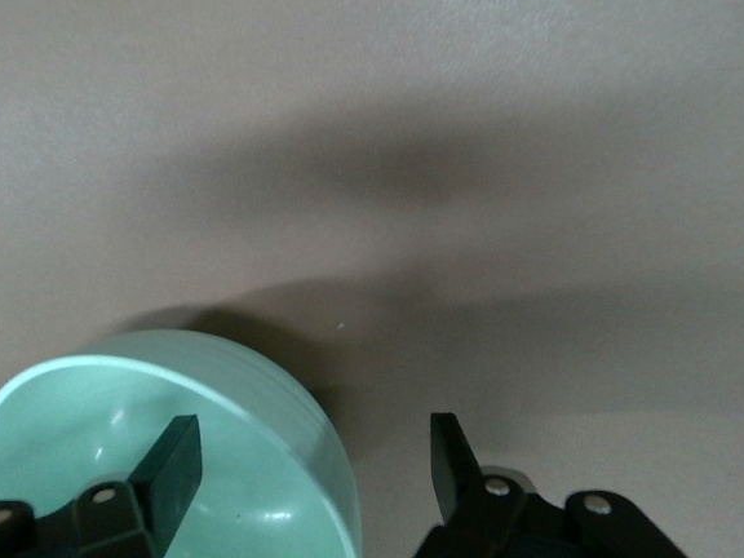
Query: Is the green bowl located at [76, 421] sitting left or right of the fingertips?
A) right
B) left
Result: B
Query: Moving forward 1.1 cm along where it's aimed, does the hand stay short of the green bowl?
A) Yes
B) No
Result: A
